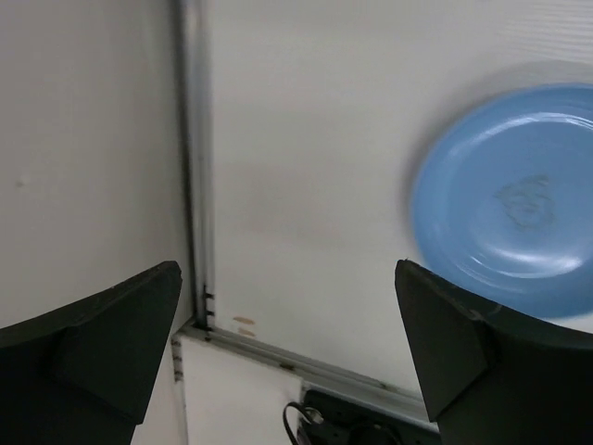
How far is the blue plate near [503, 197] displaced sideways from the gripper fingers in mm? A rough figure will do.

About 185 millimeters right.

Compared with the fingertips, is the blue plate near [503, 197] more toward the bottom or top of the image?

The blue plate near [503, 197] is nearer the top of the image than the fingertips.

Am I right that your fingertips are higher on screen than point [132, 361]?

Yep.

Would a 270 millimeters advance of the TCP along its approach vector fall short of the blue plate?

nope

